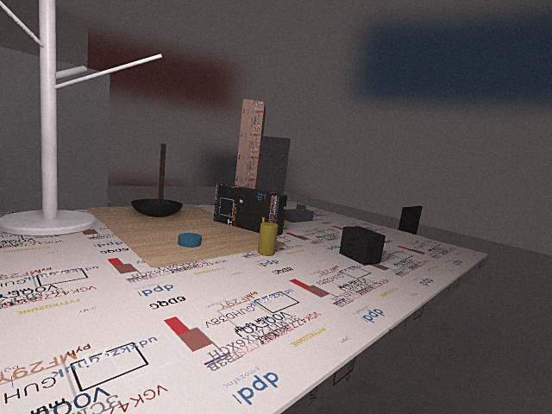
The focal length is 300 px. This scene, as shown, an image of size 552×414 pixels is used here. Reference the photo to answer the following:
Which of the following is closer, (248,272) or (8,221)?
(248,272)

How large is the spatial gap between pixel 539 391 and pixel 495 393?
0.216 metres

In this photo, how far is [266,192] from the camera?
0.663 meters

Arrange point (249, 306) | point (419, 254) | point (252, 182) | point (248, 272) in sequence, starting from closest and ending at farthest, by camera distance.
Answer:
point (249, 306), point (248, 272), point (419, 254), point (252, 182)

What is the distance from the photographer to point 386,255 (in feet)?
2.028

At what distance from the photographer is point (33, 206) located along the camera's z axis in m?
1.461

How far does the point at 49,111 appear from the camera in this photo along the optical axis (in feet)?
1.655

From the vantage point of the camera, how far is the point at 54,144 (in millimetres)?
520

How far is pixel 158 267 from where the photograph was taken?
0.424 meters

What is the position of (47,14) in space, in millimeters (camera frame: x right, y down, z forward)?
(-367, -310, 477)

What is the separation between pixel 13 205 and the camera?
1408 millimetres

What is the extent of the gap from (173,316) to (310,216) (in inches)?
23.31

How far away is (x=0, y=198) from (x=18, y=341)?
5.087 ft

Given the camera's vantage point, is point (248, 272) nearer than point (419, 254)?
Yes

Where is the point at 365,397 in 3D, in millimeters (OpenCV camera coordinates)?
(317, 675, 1052)

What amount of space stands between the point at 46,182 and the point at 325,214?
2.458 feet

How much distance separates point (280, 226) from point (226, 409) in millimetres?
469

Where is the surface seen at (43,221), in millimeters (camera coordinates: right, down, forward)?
(-410, 25, 523)

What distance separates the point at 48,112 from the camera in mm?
504

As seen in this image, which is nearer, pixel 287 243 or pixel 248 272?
pixel 248 272

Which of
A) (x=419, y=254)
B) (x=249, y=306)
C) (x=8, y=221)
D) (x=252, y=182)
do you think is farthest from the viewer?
(x=252, y=182)

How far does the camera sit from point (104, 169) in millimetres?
1647

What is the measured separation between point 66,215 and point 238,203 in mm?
339
